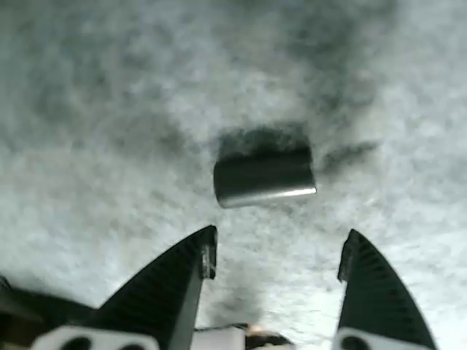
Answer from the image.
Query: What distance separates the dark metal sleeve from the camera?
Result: 4.7 inches.
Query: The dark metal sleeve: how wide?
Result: 0.7 inches.
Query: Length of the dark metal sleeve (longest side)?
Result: 1.4 inches.
